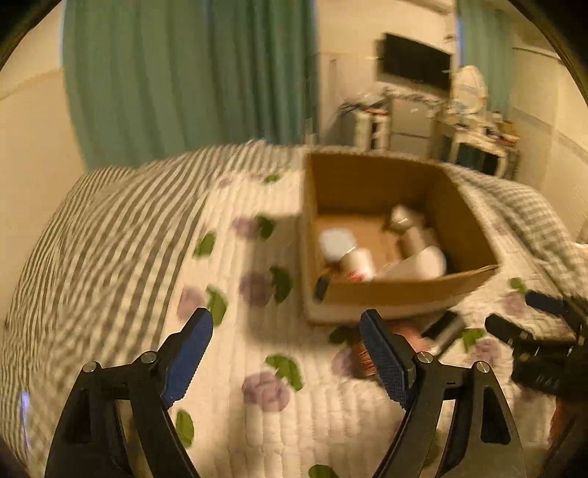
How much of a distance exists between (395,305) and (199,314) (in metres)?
0.17

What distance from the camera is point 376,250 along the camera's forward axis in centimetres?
30.2

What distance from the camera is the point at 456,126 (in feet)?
4.08

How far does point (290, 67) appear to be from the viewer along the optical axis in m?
1.51

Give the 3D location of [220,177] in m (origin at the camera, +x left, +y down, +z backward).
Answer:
(0.118, -0.135, -0.387)

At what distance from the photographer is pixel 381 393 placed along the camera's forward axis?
0.18 meters

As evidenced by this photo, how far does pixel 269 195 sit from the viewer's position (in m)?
0.37

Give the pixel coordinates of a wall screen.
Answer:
[415, 64]

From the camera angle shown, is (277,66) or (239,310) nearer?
(239,310)

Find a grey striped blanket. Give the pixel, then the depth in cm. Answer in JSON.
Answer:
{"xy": [92, 235], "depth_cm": 23.5}

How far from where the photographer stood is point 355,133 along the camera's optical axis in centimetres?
147.1

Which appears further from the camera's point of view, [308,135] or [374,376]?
[308,135]

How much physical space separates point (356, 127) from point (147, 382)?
179.2cm

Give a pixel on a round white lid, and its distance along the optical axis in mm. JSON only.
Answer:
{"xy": [336, 241], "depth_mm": 288}

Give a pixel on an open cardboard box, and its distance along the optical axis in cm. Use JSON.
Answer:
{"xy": [371, 177], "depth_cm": 29.1}

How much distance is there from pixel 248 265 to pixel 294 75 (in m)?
2.05

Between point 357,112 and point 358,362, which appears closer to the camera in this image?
point 358,362

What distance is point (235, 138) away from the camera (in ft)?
6.41

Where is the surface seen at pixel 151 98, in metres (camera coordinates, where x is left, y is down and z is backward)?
(0.698, -0.800, -0.825)

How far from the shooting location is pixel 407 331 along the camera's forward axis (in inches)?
8.17

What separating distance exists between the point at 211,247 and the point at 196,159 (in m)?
0.30
